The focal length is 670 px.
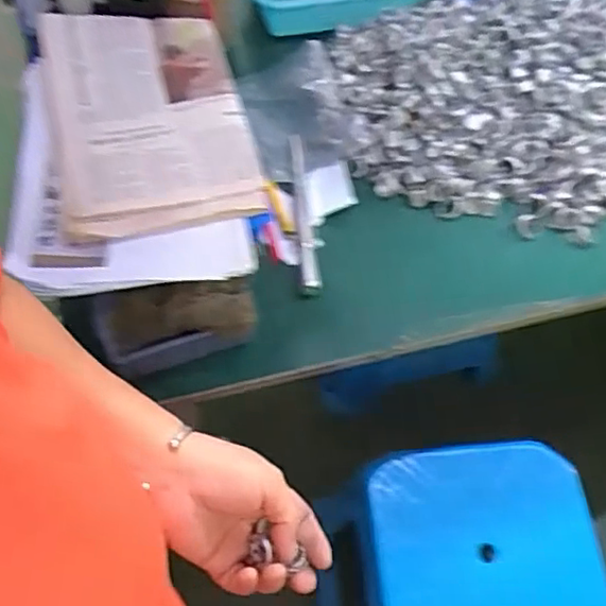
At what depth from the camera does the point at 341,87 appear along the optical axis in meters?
0.946

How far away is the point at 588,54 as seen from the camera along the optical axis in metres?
0.855

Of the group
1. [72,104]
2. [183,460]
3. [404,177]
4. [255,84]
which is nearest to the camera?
[183,460]

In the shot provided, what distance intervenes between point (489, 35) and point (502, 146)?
16.8cm

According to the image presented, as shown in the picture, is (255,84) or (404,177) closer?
(404,177)

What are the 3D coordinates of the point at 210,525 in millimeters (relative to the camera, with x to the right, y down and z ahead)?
(-57, 138, 412)

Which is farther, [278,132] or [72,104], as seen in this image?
[278,132]

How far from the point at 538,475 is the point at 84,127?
725mm

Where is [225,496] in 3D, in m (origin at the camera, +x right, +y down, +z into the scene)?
(-0.047, 0.116, 0.401)

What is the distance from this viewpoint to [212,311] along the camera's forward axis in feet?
2.189

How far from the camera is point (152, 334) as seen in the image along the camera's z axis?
26.83 inches

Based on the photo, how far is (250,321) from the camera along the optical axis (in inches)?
26.59

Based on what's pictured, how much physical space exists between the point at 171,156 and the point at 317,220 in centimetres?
19.9

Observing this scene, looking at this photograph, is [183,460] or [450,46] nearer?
[183,460]

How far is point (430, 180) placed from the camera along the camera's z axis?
850 mm

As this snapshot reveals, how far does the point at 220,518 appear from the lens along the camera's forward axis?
0.413 metres

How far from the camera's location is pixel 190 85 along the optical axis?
2.700ft

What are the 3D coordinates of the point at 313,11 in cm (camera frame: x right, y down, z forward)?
(1.6, -45.2, 105.2)

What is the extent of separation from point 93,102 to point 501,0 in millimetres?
567

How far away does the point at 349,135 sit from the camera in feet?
2.981

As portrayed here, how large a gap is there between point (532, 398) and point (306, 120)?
3.496 ft

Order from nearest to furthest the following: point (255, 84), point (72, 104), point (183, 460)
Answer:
1. point (183, 460)
2. point (72, 104)
3. point (255, 84)

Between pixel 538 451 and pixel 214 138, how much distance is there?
600mm
